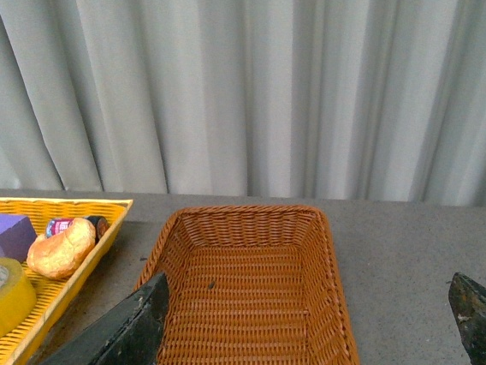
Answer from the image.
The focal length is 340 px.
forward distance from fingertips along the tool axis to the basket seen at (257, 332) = 197 millimetres
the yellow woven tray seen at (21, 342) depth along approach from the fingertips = 150 millimetres
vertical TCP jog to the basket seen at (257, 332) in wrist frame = 263 millimetres down
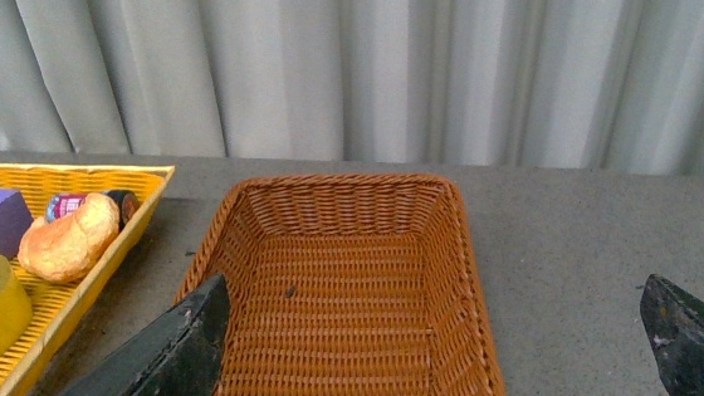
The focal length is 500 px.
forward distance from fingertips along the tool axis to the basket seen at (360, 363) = 196 millimetres
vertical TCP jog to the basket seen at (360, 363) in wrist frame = 264 millimetres down
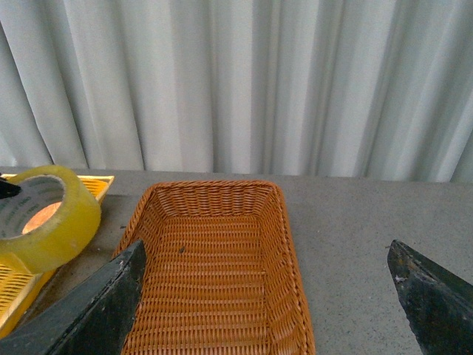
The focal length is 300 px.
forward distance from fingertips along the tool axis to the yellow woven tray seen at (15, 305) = 143 millimetres
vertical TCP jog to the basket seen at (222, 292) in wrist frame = 263 millimetres down
